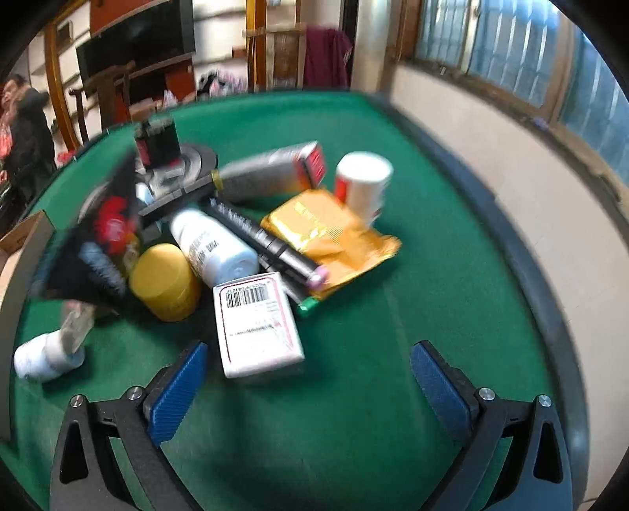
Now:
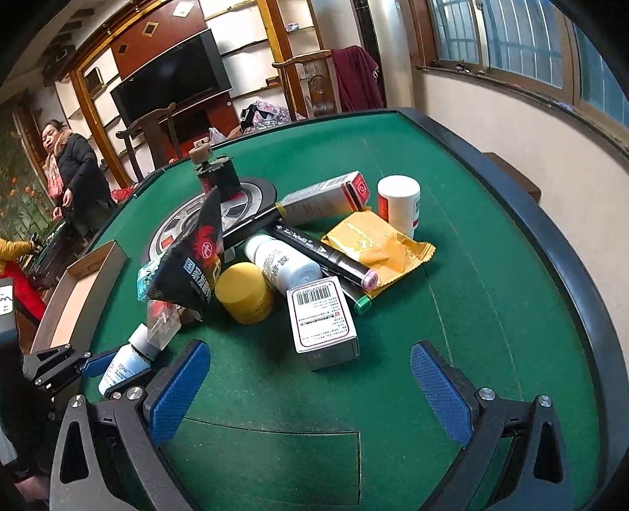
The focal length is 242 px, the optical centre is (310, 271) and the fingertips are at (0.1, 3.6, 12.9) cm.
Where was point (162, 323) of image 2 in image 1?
[73, 319]
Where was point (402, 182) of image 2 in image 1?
[368, 163]
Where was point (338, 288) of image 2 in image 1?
[279, 288]
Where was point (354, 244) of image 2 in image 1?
[302, 231]
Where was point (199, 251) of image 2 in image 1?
[102, 232]
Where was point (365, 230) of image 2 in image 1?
[316, 215]
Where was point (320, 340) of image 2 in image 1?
[255, 360]
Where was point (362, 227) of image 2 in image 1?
[313, 210]
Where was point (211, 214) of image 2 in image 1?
[124, 182]
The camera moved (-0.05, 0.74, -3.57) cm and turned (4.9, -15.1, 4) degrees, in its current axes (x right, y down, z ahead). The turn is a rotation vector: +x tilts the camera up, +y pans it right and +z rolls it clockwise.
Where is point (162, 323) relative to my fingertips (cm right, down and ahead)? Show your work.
Same point in image 1: (73, 319)
Lens distortion: too large to triangulate
Depth ≈ 16.7 cm
Right of the camera ≈ -12.1 cm
Down from the camera ≈ 4.2 cm
Offset = (right, down, depth) - fingertips = (-12.1, 4.2, 16.7) - (0.1, 3.6, 12.9) = (-12.2, 0.6, 3.8) cm
Would the fingertips close on that exact spot? no
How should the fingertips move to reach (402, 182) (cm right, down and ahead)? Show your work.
Same point in image 1: (368, 163)
Lens distortion: too large to triangulate
Depth ≈ 17.6 cm
Right of the camera ≈ 7.4 cm
Down from the camera ≈ -7.2 cm
Offset = (right, down, depth) - fingertips = (7.4, -7.2, 17.6) - (0.1, 3.6, 12.9) = (7.3, -10.8, 4.7) cm
Would the fingertips close on that exact spot? no
